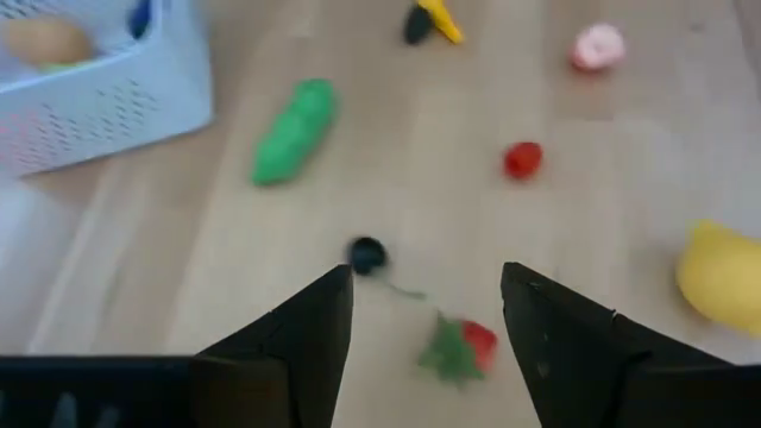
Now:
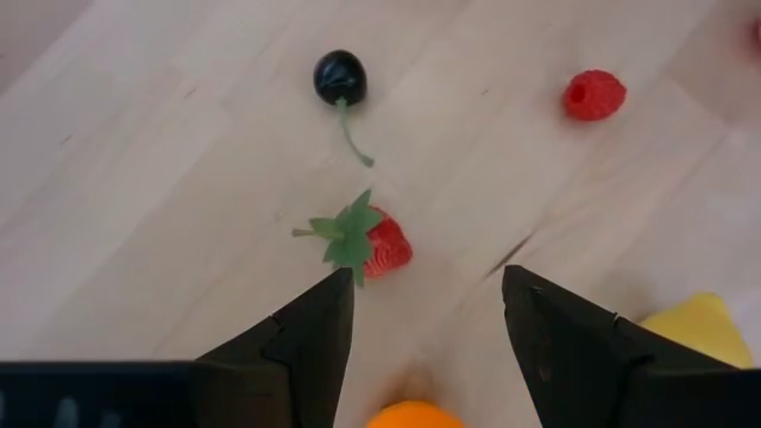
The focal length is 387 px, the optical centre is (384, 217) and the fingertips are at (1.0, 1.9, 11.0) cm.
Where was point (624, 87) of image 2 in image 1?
[536, 142]
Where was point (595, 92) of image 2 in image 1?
[522, 157]
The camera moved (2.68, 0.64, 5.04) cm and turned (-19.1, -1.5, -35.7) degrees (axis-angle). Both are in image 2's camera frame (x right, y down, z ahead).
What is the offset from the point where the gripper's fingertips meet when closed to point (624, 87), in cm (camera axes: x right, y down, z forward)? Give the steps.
Match in image 1: (536, 142)
Lens distortion: small, but the shift is too small to rely on once the turn is undone
Estimated depth ≈ 17.7 cm
Right of the camera ≈ 11.2 cm
Down from the camera ≈ -6.1 cm
Offset = (right, down, depth) - fingertips = (11.2, -6.1, 17.7) - (1.0, 1.9, 11.0) = (10.2, -8.0, 6.7) cm
If I closed now, would that point be between the fingertips? no
